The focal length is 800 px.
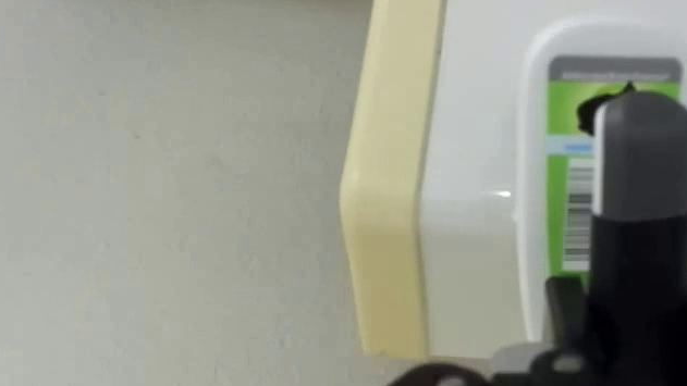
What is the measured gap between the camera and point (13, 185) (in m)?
0.54

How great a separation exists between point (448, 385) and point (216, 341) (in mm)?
344

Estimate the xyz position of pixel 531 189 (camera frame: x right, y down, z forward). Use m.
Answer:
(0.041, -0.001, 0.170)

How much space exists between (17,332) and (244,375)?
0.13 m

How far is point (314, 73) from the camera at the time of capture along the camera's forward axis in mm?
582

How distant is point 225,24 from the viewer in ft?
2.06

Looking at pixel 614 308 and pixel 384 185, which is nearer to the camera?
pixel 614 308

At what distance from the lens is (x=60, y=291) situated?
0.48 m

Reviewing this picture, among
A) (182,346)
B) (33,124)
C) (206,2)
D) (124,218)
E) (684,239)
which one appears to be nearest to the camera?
(684,239)

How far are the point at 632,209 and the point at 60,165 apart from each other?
1.540ft

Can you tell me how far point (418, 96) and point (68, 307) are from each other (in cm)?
31.7

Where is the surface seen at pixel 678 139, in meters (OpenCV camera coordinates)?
(0.059, -0.010, 0.134)

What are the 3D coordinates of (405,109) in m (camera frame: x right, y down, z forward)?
(0.017, -0.023, 0.221)

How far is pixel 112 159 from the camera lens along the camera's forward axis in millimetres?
547

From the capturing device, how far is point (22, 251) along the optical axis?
1.653 ft

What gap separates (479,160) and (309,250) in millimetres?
276

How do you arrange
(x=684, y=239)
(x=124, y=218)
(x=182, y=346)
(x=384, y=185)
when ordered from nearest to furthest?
1. (x=684, y=239)
2. (x=384, y=185)
3. (x=182, y=346)
4. (x=124, y=218)

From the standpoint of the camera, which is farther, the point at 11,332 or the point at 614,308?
the point at 11,332

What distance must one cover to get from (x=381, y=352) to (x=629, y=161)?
0.14m

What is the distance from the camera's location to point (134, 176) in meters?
0.54

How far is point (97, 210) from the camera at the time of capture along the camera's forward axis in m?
0.52

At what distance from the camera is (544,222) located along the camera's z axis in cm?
17.0

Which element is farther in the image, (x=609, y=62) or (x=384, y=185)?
(x=384, y=185)
